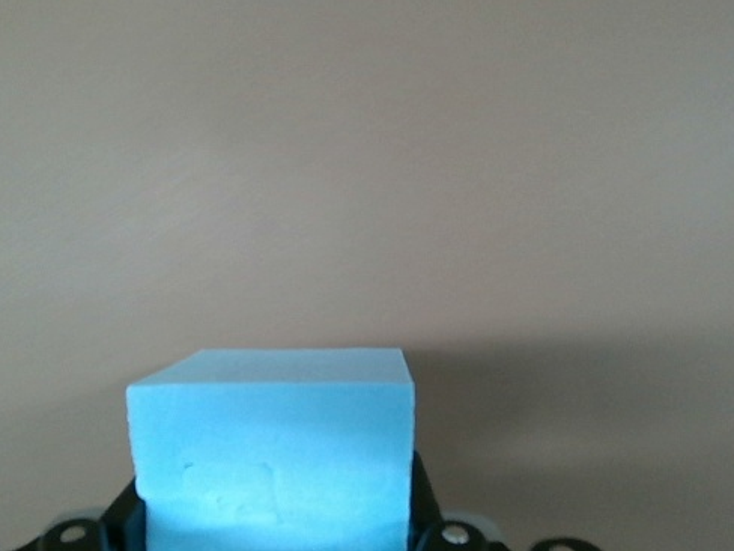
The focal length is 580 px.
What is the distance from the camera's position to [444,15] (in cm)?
21.6

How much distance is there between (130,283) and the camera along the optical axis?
20.6 centimetres

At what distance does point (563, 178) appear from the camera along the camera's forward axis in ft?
0.711

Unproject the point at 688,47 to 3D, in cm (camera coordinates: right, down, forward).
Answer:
(11.9, -8.5, 22.1)

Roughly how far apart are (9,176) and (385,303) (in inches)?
5.70

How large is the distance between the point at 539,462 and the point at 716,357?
2.95 inches

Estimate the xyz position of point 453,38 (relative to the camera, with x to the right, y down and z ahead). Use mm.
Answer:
(32, -88, 216)

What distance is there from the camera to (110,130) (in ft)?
0.678

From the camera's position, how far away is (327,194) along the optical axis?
212 mm

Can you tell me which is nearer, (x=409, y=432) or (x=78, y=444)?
(x=409, y=432)

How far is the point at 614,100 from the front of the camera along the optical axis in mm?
219

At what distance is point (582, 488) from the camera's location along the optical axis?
8.40 inches

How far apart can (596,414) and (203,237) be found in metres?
0.155

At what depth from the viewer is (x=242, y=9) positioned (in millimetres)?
212

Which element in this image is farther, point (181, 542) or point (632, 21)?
point (632, 21)

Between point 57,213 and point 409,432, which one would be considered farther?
point 57,213

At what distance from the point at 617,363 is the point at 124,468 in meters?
0.181

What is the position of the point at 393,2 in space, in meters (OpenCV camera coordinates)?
(0.010, -0.102, 0.216)

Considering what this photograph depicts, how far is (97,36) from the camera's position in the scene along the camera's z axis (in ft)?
0.680

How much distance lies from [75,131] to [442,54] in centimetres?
13.8

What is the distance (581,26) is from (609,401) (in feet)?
0.453
